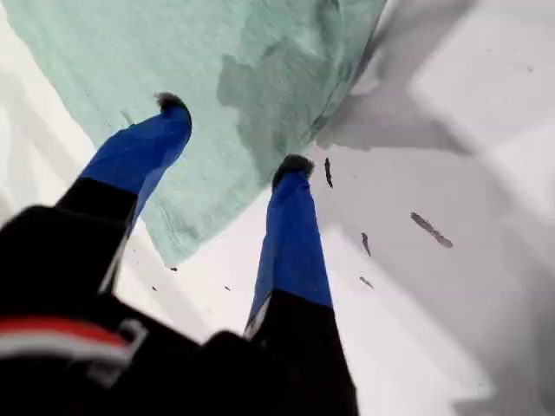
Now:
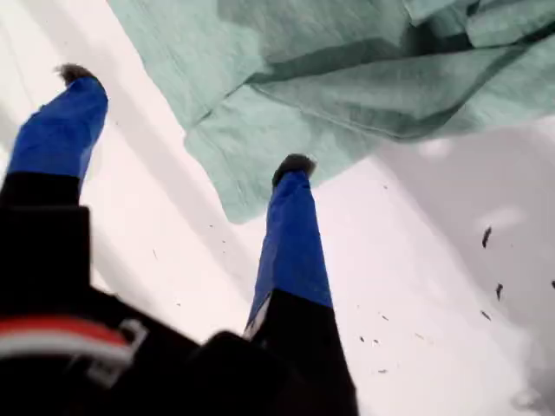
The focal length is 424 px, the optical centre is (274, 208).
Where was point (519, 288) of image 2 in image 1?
[429, 286]
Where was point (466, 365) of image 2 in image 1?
[415, 401]
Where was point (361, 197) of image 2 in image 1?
[255, 205]
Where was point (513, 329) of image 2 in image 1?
[444, 344]
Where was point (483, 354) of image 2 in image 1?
[426, 384]
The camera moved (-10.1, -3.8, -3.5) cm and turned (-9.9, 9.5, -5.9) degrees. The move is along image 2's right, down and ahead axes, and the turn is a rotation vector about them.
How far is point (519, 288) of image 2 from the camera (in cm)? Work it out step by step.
Same point in image 1: (429, 286)
Lens distortion: small
Corrected for the turn = (429, 286) rotated by (9.9, -9.5, 5.9) degrees = (347, 221)
Parallax in x = 347 - 519 = -172 px
Pixels from centre = 347 - 274 = 73 px
Depth = (focal length * move right - pixels from centre * move ahead) / parallax = (424 * (-10.1) - 73 * (-3.5)) / (-172) = (-4282.4 - (-255.5)) / (-172) = -4026.9 / (-172) = 23.4 cm
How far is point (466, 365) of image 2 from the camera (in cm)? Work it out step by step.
Same point in image 1: (415, 401)
Lens distortion: small
Corrected for the turn = (415, 401) rotated by (9.9, -9.5, 5.9) degrees = (319, 322)
Parallax in x = 319 - 466 = -147 px
Pixels from centre = 319 - 274 = 45 px
Depth = (focal length * move right - pixels from centre * move ahead) / parallax = (424 * (-10.1) - 45 * (-3.5)) / (-147) = (-4282.4 - (-157.5)) / (-147) = -4124.9 / (-147) = 28.1 cm
